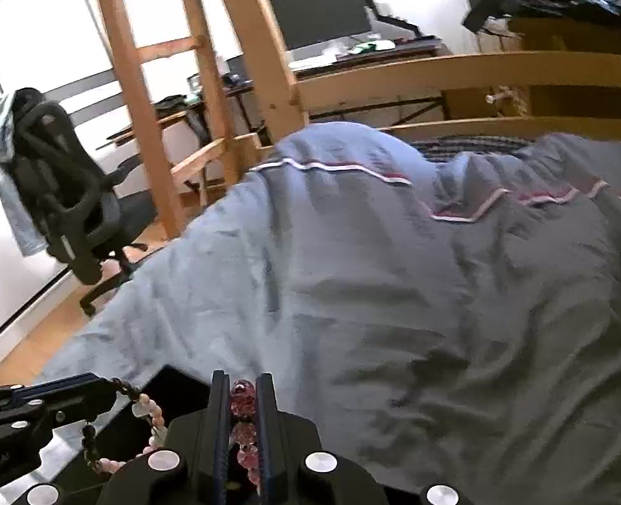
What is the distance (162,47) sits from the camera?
2.240 feet

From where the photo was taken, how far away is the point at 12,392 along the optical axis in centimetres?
14.9

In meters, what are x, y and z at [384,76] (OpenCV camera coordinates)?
(0.171, -0.380, 0.781)

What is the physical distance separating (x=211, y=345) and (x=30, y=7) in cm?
265.9

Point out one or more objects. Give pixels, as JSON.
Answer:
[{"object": "pink bracelet", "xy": [245, 434]}]

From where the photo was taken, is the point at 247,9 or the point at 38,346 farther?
the point at 38,346

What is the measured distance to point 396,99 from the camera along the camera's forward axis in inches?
75.05

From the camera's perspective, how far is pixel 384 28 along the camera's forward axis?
5.553 ft

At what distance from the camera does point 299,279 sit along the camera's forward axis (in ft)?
1.355

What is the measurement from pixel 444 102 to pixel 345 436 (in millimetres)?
1691

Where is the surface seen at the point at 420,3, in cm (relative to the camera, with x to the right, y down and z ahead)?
(59.6, -123.4, 161.3)

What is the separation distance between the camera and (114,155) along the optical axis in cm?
205.5

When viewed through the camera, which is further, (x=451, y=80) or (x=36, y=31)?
(x=36, y=31)

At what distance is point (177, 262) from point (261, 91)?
0.559 metres

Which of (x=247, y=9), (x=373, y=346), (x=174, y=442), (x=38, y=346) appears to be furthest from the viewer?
(x=38, y=346)

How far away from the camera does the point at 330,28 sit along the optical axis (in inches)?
66.40

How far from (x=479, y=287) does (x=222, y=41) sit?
7.366 ft

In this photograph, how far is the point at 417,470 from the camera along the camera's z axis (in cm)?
24.8
